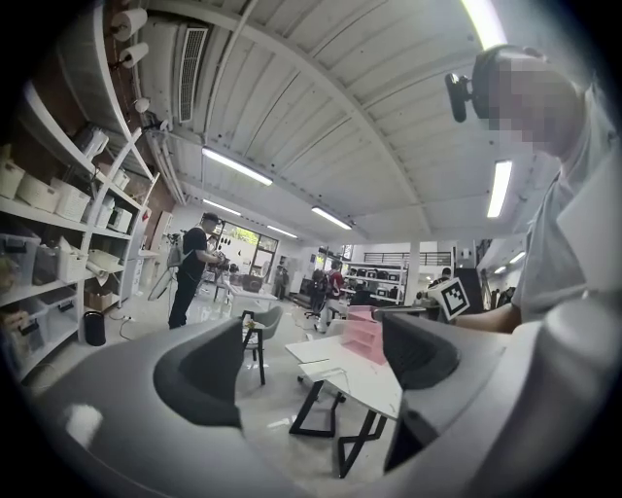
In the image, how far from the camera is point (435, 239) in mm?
3036

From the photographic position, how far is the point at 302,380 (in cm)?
126.3

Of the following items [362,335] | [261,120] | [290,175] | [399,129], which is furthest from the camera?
[290,175]

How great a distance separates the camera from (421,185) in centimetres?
195.5

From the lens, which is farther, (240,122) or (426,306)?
(240,122)

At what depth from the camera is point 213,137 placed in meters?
1.78

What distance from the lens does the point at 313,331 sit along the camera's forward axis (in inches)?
117.00

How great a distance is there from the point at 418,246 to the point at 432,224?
28.13 inches

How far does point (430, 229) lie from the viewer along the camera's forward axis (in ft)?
9.37

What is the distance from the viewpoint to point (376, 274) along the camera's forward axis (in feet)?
11.96

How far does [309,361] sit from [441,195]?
9.783 ft

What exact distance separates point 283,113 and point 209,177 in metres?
2.75

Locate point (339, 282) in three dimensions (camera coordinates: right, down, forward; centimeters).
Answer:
(55.6, 75.3, 305.6)

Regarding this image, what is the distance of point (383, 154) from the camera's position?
1.46m

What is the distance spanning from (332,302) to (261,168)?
2945mm

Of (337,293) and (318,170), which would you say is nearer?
(318,170)

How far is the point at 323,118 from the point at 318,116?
61mm

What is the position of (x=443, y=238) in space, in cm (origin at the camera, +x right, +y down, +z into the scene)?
(316.8, -21.0, 288.6)

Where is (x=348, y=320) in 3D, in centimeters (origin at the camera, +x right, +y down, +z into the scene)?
(23.6, 49.7, 92.2)

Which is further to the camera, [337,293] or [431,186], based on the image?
[337,293]

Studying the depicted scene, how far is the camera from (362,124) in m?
1.18

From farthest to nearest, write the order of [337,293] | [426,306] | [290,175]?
[337,293] → [290,175] → [426,306]

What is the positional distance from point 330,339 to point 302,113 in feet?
7.47
